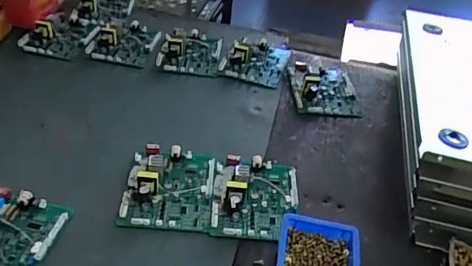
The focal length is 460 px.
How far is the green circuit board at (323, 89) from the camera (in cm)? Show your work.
Endpoints: (287, 66), (361, 116)
Real size ≈ 17.9 cm
Apparent size = √((361 - 287)² + (116 - 66)²) = 89 px
Depth = focal length · real size / apparent size = 460 · 17.9 / 89 = 92.5 cm
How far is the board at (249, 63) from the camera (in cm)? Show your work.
Endpoints: (223, 57), (282, 71)
Real size ≈ 13.0 cm
Apparent size = √((282 - 223)² + (71 - 57)²) = 61 px
Depth = focal length · real size / apparent size = 460 · 13.0 / 61 = 98.0 cm
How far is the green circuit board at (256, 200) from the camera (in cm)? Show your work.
Endpoints: (213, 204), (298, 204)
Real size ≈ 12.4 cm
Apparent size = 298 - 213 = 85 px
Depth = focal length · real size / apparent size = 460 · 12.4 / 85 = 67.1 cm
